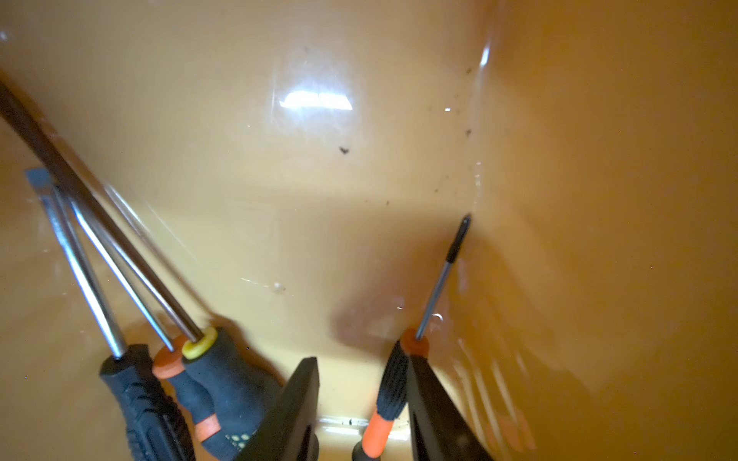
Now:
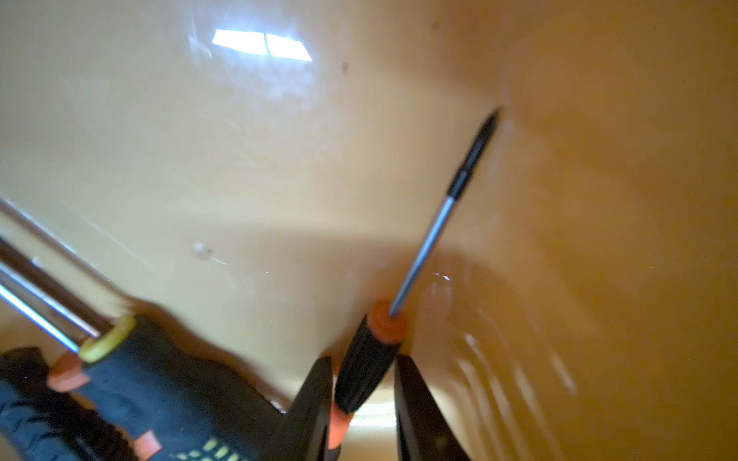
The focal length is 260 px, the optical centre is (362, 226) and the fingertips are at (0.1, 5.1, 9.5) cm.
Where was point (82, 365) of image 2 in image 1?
[183, 360]
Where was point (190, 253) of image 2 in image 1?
[270, 288]
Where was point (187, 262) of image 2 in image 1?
[265, 294]
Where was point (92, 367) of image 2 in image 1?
[192, 362]
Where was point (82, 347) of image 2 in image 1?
[183, 348]
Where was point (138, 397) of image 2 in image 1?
[214, 388]
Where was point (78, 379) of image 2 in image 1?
[175, 370]
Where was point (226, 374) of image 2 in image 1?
[270, 380]
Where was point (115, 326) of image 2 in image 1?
[206, 334]
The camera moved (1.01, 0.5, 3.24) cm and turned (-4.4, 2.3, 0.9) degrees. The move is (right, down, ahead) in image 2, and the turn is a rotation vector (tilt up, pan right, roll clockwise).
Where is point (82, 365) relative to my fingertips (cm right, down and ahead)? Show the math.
In image 1: (183, 360)
Lens distortion: small
With the camera's turn undone = (183, 360) rotated by (4.4, -2.3, -0.9) degrees = (176, 342)
Parallax in x = 176 - 82 = 94 px
Pixels from centre = 176 - 362 = -186 px
Depth = (focal length * move right - pixels from centre * move ahead) / parallax = (260 * 1.01 - (-186) * 3.24) / 94 = (262.6 - (-602.64)) / 94 = 865.24 / 94 = 9.2 cm
Right of the camera: about -10.0 cm
Down from the camera: about 4.6 cm
From the fingertips = (right, down, depth) - fingertips = (-10.0, 4.6, 9.2) - (0.1, 5.1, 9.5) = (-10.1, -0.5, -0.3) cm
Would closing now pinch that exact spot? no
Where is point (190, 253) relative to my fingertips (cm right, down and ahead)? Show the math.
In image 1: (270, 288)
Lens distortion: small
With the camera's turn undone = (270, 288) rotated by (4.4, -2.3, -0.9) degrees = (260, 270)
Parallax in x = 260 - 190 = 70 px
Pixels from centre = 260 - 362 = -102 px
Depth = (focal length * move right - pixels from centre * move ahead) / parallax = (260 * 1.01 - (-102) * 3.24) / 70 = (262.6 - (-330.48)) / 70 = 593.08 / 70 = 8.5 cm
Right of the camera = (x - centre x) * depth / focal length = (190 - 362) * 8.5 / 260 = -5.6 cm
Down from the camera = (y - centre y) * depth / focal length = (253 - 226) * 8.5 / 260 = 0.9 cm
From the fingertips = (right, down, depth) - fingertips = (-5.6, 0.9, 8.5) - (0.1, 5.1, 9.5) = (-5.7, -4.2, -1.0) cm
Would closing now pinch that exact spot? no
